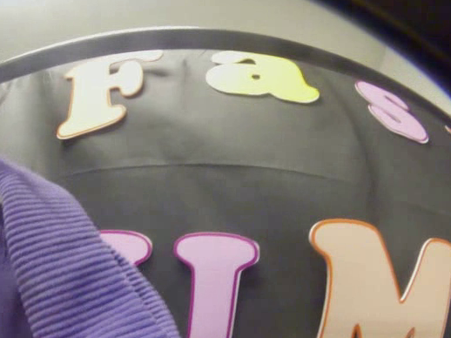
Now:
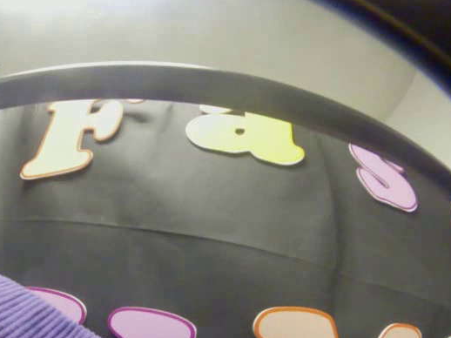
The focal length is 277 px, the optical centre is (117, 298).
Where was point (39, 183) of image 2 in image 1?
[79, 140]
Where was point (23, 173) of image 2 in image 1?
[59, 134]
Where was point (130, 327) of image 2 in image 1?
[196, 251]
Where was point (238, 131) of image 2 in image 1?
[255, 77]
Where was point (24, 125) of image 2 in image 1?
[45, 95]
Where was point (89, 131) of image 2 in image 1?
[115, 90]
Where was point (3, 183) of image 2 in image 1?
[39, 147]
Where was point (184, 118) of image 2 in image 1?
[201, 70]
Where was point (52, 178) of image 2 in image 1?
[91, 133]
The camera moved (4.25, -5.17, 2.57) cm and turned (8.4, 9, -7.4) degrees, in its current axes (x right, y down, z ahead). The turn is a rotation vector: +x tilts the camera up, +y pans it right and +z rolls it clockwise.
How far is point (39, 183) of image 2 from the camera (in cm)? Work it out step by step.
Match in image 1: (79, 140)
Lens distortion: too large to triangulate
Estimated depth ~ 50.4 cm
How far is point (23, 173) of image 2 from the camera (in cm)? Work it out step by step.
Match in image 1: (59, 134)
Lens distortion: too large to triangulate
Estimated depth ~ 52.4 cm
